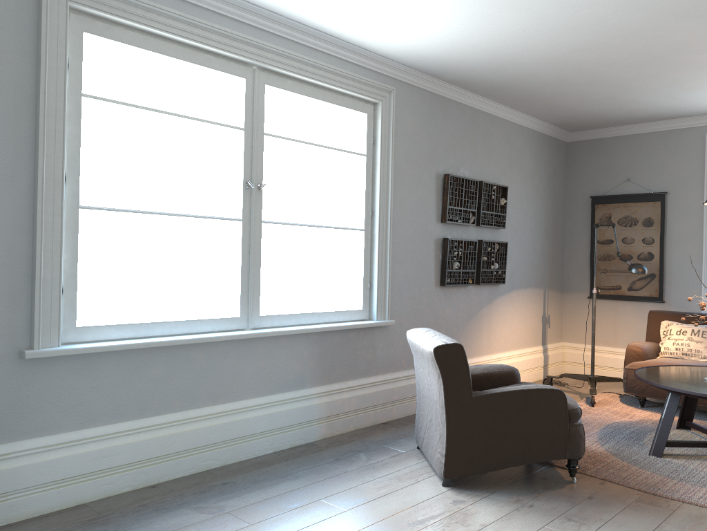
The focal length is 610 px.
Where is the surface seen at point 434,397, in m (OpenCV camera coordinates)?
(0.46, 0.78, 3.50)

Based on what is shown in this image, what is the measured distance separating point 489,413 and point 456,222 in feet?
7.56

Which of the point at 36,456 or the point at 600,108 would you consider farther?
the point at 600,108

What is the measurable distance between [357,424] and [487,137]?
2.97 metres

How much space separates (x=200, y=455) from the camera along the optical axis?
3.49 m

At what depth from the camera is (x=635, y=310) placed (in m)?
6.50

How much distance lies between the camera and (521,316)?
20.8 feet

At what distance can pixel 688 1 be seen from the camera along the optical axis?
3469 mm

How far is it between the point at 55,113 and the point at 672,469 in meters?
3.96

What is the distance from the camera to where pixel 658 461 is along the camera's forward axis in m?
3.83

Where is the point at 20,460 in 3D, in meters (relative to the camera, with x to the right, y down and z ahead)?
(-1.53, 0.91, 2.81)

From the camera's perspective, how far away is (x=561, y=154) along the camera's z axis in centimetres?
695

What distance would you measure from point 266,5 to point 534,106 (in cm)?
313

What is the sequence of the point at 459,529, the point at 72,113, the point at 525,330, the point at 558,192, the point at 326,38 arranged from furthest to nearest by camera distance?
the point at 558,192, the point at 525,330, the point at 326,38, the point at 72,113, the point at 459,529

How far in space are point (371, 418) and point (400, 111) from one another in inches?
93.4

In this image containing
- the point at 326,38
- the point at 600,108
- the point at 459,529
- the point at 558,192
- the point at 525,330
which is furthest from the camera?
the point at 558,192

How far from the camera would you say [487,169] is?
19.0 feet

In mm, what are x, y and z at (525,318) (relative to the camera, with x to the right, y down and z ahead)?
(1799, 593, 6393)

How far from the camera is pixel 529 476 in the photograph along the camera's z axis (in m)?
3.55

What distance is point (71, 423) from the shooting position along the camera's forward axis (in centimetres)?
300

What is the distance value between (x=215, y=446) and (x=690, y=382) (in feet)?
10.0
